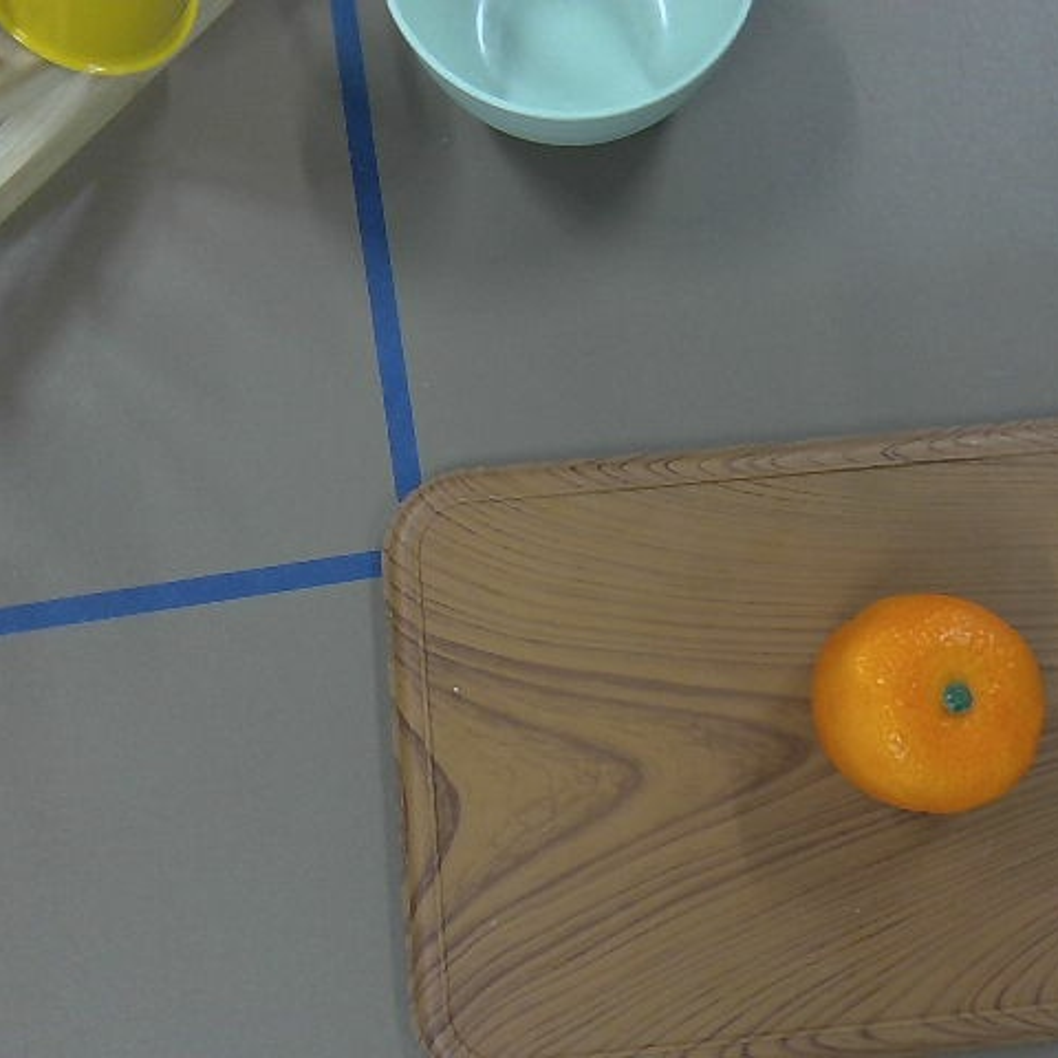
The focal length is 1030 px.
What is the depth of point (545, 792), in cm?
35.4
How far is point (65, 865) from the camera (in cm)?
35.8
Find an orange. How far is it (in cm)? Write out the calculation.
Location: (931, 688)
Opposite edges: (814, 704), (1045, 704)
Span in pixels = 1045 - 814 = 231 px
Actual span ~ 7.1 cm
Distance from the camera = focal length * actual span / span in pixels = 1030 * 7.1 / 231 = 31.7 cm
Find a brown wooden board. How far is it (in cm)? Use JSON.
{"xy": [646, 876], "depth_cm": 34.7}
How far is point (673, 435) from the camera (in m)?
0.390
